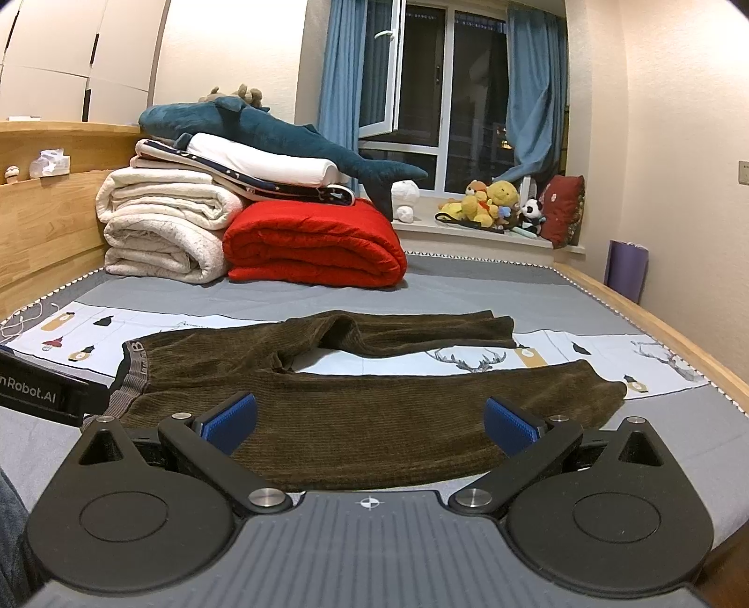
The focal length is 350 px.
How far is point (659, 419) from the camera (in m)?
0.49
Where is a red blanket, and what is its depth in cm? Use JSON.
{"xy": [295, 241], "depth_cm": 103.4}
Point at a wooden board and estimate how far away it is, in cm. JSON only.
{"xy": [94, 146], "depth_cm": 92.4}
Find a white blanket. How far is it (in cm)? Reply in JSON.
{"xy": [149, 243], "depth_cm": 103.5}
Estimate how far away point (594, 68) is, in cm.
120.3
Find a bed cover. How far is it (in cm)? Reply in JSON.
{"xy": [589, 332], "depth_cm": 88.6}
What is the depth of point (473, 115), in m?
2.13
